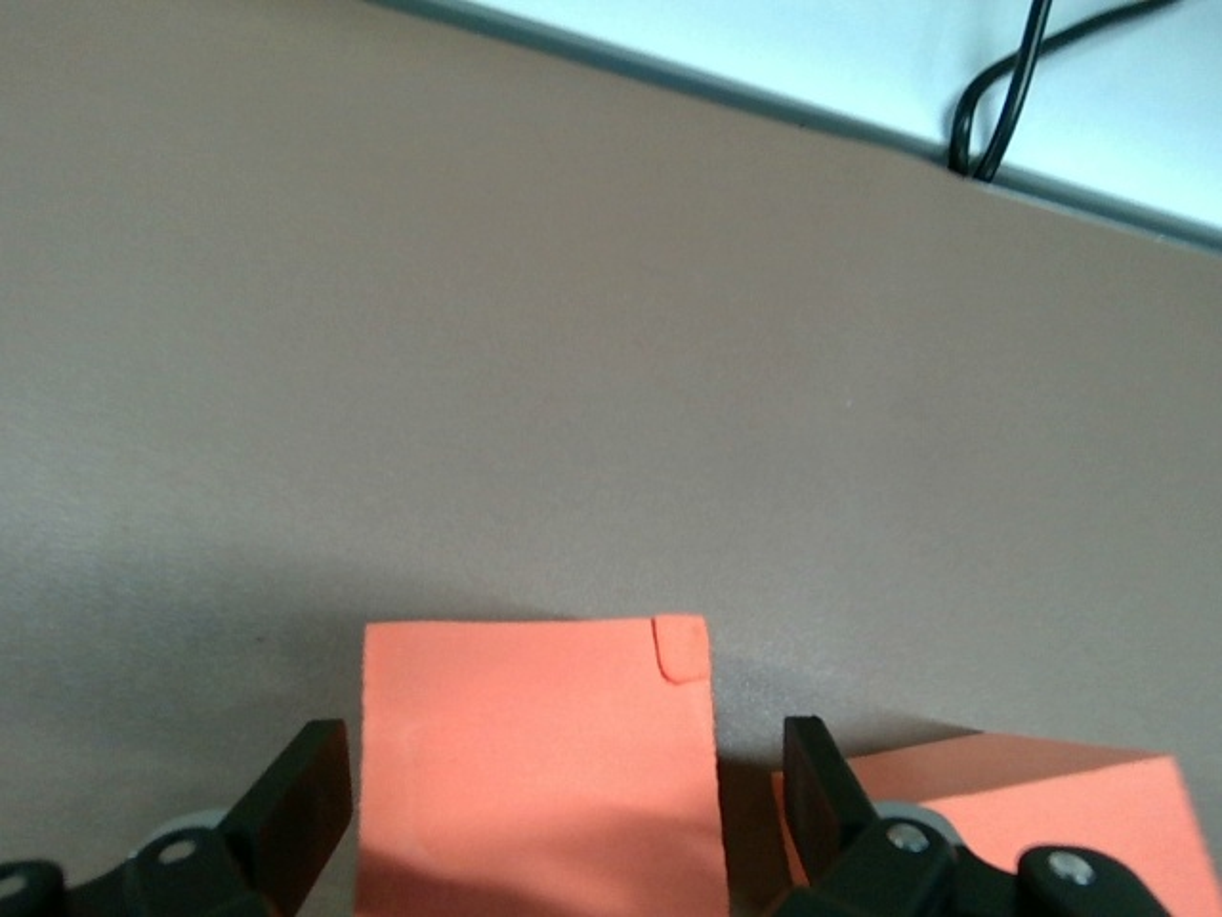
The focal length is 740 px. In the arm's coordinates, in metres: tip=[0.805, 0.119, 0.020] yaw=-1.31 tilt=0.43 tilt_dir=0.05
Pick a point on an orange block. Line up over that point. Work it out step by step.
Orange block: pixel (541, 765)
Spot straight below the gripper: (566, 730)
Offset right in the image ≈ -0.006 m
Offset up in the image ≈ -0.004 m
Image right, in the arm's axes = (cos(yaw), sin(yaw)) = (cos(-1.31), sin(-1.31)) = (0.258, -0.966)
Image up, in the arm's axes = (-sin(yaw), cos(yaw)) = (0.966, 0.258)
Move = offset right × image right + offset up × image up = -0.006 × (0.258, -0.966) + (-0.004) × (0.966, 0.258) = (-0.005, 0.005) m
Target = tip + move = (0.805, 0.119) + (-0.005, 0.005) = (0.800, 0.124) m
Distance to move = √((-0.005)² + 0.005²) = 0.007 m
Lined up already (within 0.02 m)? 0.007 < 0.02, so yes
